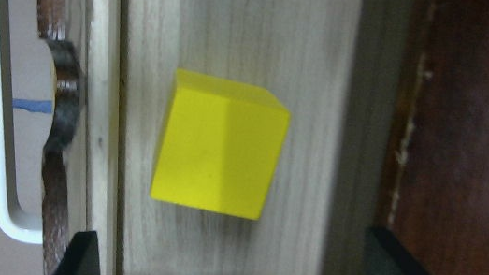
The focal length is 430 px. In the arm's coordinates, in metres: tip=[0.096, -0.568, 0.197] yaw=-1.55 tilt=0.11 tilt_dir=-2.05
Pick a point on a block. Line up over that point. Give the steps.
Block: pixel (225, 126)
Spot straight below the gripper: (218, 209)
Gap right in the image ~ 0.003 m
Gap up in the image ~ 0.037 m
Image right, in the arm's axes = (cos(yaw), sin(yaw)) = (cos(-1.55), sin(-1.55)) = (0.021, -1.000)
Image up, in the arm's axes = (-sin(yaw), cos(yaw)) = (1.000, 0.021)
Move = gap right * image right + gap up * image up = 0.003 * (0.021, -1.000) + 0.037 * (1.000, 0.021) = (0.037, -0.002) m
Goal = tip + move = (0.096, -0.568) + (0.037, -0.002) = (0.133, -0.570) m
Distance to move = sqrt(0.037**2 + (-0.002)**2) = 0.037 m
Lined up before the move (within 0.02 m)? 0.037 >= 0.02, so no
